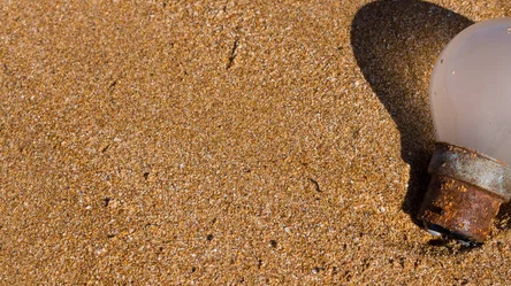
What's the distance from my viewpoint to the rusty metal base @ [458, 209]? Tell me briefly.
Around 35.2 centimetres.
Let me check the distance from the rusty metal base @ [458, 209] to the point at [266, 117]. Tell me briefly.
Somewhere around 7.5 centimetres.
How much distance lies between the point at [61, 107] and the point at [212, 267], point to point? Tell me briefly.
Roughly 7.6 centimetres.
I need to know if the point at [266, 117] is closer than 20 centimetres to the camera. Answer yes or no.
No.
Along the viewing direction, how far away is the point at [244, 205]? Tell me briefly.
I'd say 37.2 centimetres.
